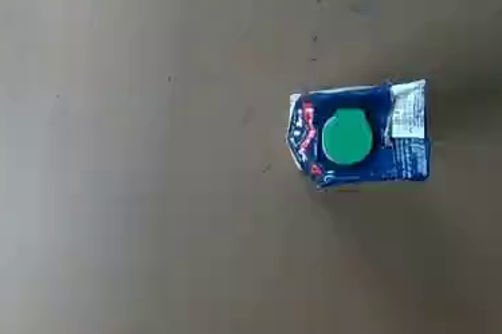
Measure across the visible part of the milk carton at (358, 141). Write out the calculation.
Real size ≈ 6.1 cm
Edge pixels: (354, 88), (362, 181)
Apparent size = sqrt((362 - 354)^2 + (181 - 88)^2) = 93 px
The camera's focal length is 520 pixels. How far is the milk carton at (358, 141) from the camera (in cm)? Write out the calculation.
Depth = focal length * real size / apparent size = 520 * 6.1 / 93 = 34.1 cm
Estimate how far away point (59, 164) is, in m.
0.538
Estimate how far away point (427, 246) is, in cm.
53.5
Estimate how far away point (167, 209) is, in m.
0.541
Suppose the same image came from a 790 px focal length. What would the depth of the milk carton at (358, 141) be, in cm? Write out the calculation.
Depth = focal length * real size / apparent size = 790 * 6.1 / 93 = 51.8 cm
